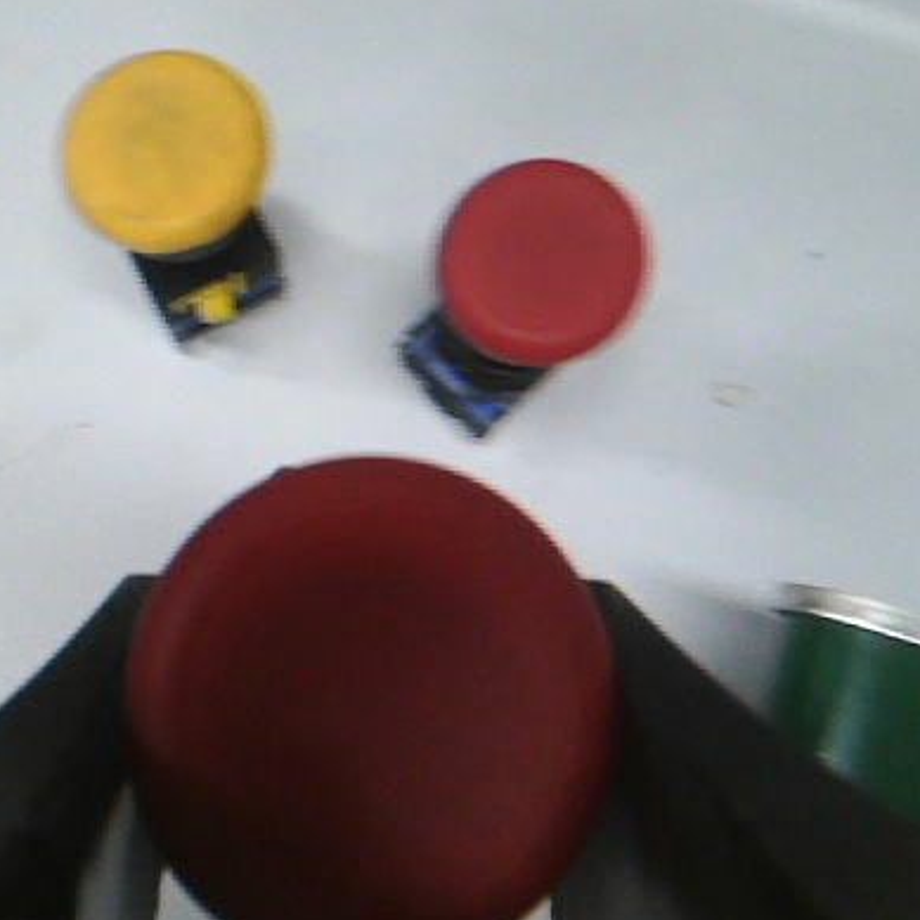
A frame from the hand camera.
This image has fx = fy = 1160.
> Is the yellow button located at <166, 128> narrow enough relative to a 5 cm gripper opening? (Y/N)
Y.
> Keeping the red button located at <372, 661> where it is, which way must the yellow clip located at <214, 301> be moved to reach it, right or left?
right
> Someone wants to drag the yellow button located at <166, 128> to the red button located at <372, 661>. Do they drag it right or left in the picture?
right
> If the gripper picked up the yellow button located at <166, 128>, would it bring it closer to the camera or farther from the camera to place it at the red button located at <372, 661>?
closer
